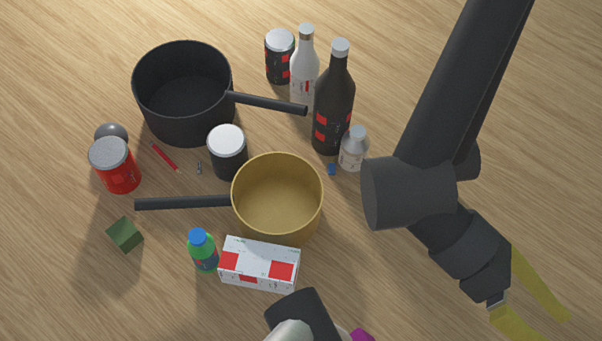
(1) Which one's further back, pixel [264, 209] or pixel [488, 5]? Answer in JSON.
Solution: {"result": "pixel [264, 209]"}
(2) Which one's further back, the bottle near [203, 250] or pixel [301, 86]? Answer in JSON.
Solution: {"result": "pixel [301, 86]"}
(3) Distance, the pencil near [164, 157] to the bottle near [203, 250]? Measure in m. No need to be exact. Answer in JSON.
Solution: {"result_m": 0.28}
